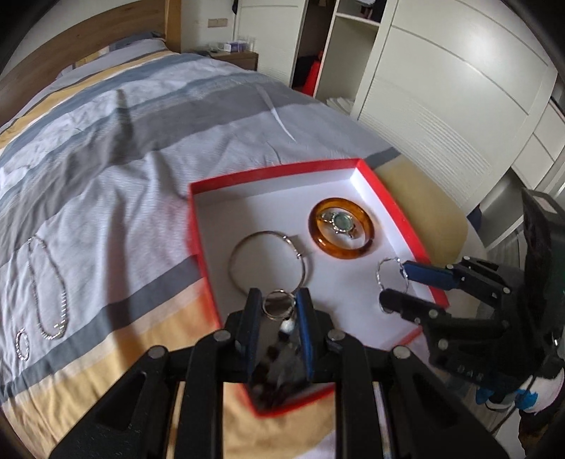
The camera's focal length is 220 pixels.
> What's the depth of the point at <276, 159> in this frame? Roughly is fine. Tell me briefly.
262 millimeters from the camera.
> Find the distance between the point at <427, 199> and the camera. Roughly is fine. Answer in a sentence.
The point at <427, 199> sits about 277 millimeters away.
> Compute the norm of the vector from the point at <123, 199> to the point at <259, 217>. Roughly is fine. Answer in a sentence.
My estimate is 167 millimeters.
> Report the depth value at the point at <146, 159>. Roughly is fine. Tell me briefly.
Roughly 242 millimeters.
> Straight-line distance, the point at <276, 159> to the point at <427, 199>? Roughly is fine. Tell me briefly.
Approximately 238 millimeters.
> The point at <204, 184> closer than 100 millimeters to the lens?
No
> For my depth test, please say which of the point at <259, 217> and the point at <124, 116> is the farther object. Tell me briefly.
The point at <124, 116>, I'd say.
